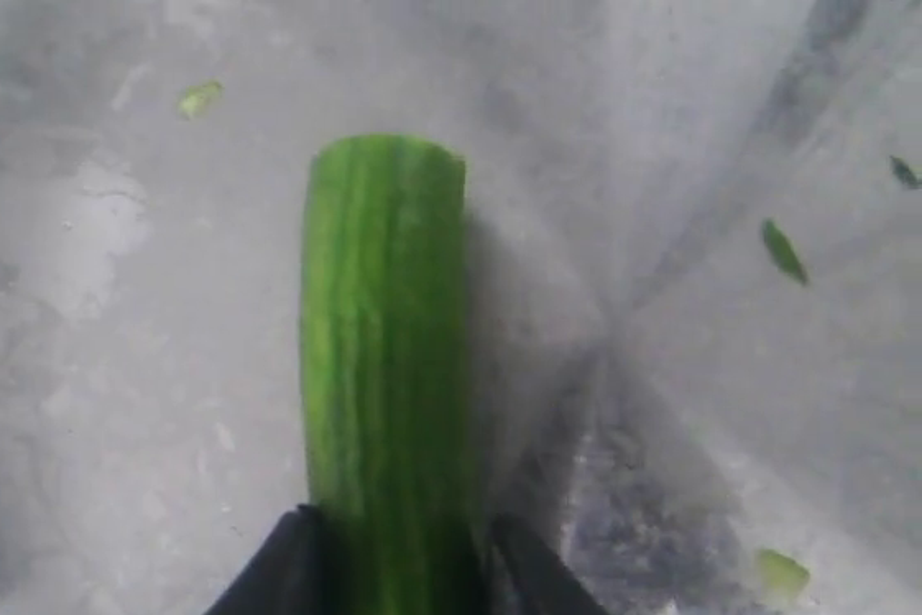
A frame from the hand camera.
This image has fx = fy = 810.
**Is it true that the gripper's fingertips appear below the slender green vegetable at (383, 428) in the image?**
Yes.

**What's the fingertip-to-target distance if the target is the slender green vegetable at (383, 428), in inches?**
The slender green vegetable at (383, 428) is 1.0 in away.

